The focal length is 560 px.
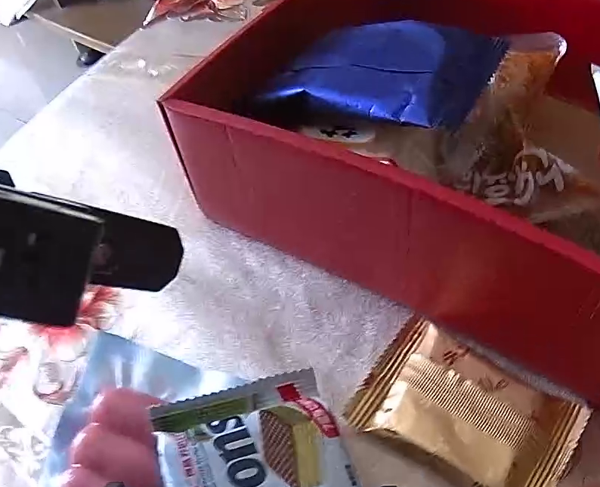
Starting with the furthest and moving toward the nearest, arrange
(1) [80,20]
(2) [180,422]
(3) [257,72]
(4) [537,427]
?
(1) [80,20], (3) [257,72], (4) [537,427], (2) [180,422]

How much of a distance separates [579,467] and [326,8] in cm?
23.7

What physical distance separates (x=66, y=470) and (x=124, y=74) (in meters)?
0.26

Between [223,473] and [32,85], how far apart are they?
3.235ft

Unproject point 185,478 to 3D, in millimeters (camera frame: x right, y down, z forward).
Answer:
(-28, 58, 129)

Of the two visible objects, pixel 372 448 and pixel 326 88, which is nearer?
pixel 372 448

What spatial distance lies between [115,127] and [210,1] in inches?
5.98

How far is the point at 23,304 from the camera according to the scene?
0.276 feet

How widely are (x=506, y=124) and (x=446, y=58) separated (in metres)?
0.04

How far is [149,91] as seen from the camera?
1.078 ft

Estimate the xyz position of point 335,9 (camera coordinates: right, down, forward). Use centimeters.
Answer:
(2.0, -12.5, 27.9)

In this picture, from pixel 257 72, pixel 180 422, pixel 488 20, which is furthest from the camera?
pixel 488 20

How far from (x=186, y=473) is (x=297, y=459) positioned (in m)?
0.03

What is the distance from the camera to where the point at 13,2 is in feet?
2.67

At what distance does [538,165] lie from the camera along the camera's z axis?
0.701 ft

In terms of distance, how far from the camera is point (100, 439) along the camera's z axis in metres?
0.17

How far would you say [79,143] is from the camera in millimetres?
306

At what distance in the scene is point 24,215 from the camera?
0.267ft

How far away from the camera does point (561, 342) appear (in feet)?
0.56

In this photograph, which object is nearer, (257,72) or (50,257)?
(50,257)

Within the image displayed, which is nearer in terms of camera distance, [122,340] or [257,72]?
[122,340]

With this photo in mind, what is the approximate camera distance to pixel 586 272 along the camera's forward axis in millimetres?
142

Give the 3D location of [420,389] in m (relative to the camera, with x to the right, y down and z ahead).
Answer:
(0.042, 0.049, 0.187)
